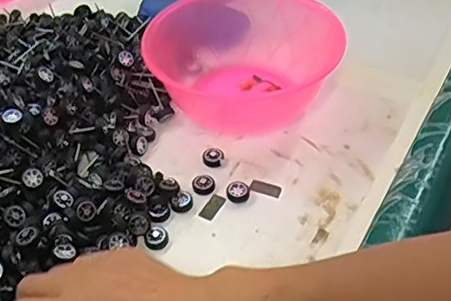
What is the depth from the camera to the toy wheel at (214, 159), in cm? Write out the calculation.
Edges: (202, 157), (224, 157)
True size parallel to the image plane ≈ 2.1 cm
Apparent size = 224 − 202 = 22 px
Focal length ≈ 570 px
Depth = focal length × true size ÷ apparent size = 570 × 2.1 ÷ 22 = 54.4 cm
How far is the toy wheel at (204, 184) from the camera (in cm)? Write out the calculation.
Edges: (191, 185), (215, 185)
True size parallel to the image plane ≈ 2.1 cm
Apparent size = 215 − 191 = 24 px
Depth = focal length × true size ÷ apparent size = 570 × 2.1 ÷ 24 = 49.9 cm
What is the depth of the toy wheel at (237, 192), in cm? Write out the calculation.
Edges: (226, 192), (249, 192)
True size parallel to the image plane ≈ 2.1 cm
Apparent size = 249 − 226 = 23 px
Depth = focal length × true size ÷ apparent size = 570 × 2.1 ÷ 23 = 52.0 cm
